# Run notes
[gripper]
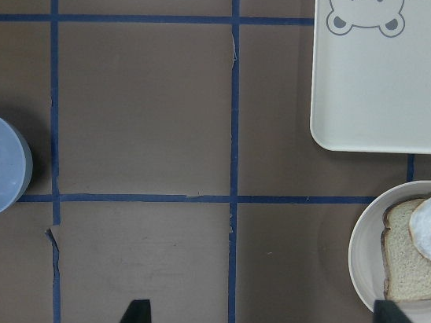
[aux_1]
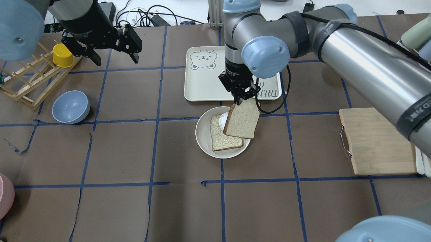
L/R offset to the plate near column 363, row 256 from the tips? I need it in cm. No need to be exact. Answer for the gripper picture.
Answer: 16 right
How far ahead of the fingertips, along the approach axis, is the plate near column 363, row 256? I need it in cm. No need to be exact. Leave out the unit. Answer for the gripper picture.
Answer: 33
